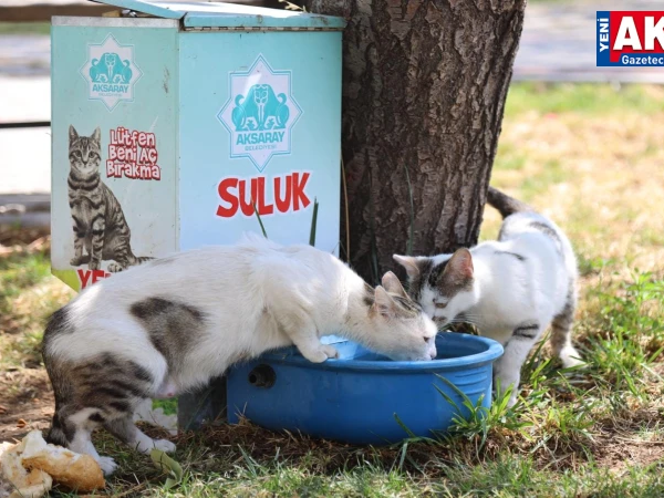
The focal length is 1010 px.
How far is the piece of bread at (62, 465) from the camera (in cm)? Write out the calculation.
Endpoints: (21, 442), (105, 484)
Physical span: about 28.6 cm
Span in the image = sqrt((105 - 21)^2 + (484 - 442)^2) = 94 px
Depth = focal length * physical span / span in the image = 1010 * 28.6 / 94 = 307.3 cm
